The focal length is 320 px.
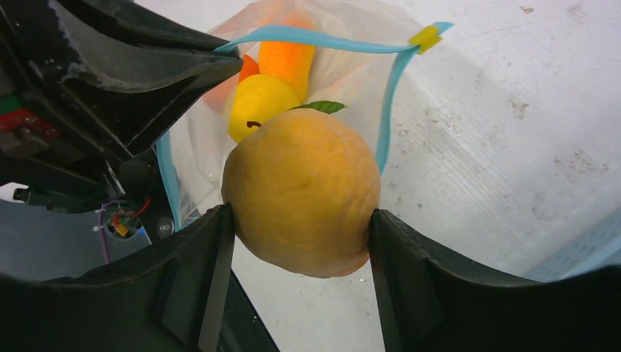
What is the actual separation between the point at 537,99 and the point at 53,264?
70.6cm

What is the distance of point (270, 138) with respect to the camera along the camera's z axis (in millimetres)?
134

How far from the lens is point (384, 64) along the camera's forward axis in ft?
1.135

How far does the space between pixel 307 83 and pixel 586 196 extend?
0.937 ft

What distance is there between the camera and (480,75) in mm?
308

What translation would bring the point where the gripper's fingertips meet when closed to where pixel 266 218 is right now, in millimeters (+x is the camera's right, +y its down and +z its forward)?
(-14, -1, -22)

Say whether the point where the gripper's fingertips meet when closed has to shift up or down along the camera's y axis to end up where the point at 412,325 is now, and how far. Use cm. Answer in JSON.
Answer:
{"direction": "down", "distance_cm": 2.4}

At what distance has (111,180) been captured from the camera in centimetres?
14.6

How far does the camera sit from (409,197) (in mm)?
321

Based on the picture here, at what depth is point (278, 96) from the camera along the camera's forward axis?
0.308m

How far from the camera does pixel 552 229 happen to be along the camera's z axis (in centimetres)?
27.3

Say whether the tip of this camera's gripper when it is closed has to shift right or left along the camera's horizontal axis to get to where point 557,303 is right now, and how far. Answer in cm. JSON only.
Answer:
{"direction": "right", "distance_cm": 3.7}

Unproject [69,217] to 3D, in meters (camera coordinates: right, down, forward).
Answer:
(-0.390, 0.068, 0.514)

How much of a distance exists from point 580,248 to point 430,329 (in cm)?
26.4

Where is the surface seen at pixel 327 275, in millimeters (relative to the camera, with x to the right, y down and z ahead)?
(9, 44, 142)

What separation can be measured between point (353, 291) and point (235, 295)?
14.8 cm

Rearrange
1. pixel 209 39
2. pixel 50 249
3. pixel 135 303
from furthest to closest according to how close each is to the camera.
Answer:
pixel 50 249
pixel 209 39
pixel 135 303

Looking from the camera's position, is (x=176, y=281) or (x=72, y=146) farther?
(x=72, y=146)

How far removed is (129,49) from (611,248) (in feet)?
0.907

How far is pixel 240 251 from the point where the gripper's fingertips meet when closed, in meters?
0.265

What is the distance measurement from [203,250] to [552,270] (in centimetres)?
29.1

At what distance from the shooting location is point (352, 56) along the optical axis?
14.22 inches

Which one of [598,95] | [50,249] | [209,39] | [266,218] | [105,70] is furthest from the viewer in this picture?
[50,249]

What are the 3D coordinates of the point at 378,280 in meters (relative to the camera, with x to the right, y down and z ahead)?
(0.029, 0.043, 0.129)

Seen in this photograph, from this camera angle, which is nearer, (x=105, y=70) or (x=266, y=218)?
(x=105, y=70)

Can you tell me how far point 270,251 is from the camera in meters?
0.133

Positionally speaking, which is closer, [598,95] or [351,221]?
[351,221]
